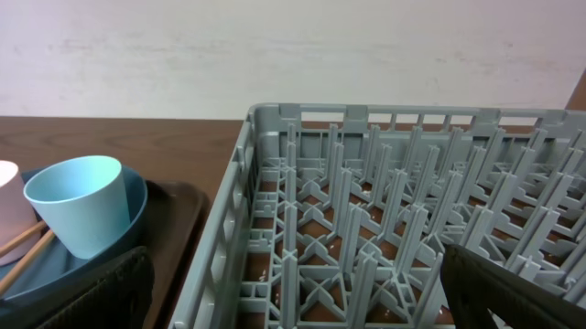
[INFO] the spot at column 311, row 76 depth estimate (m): 0.569
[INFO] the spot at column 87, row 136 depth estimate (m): 0.543
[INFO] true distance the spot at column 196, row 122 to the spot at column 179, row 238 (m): 0.330
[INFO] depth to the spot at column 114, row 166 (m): 0.291
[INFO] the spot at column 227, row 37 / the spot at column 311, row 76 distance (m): 0.169
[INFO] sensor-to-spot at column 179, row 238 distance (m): 0.328
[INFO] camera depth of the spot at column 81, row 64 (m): 0.563
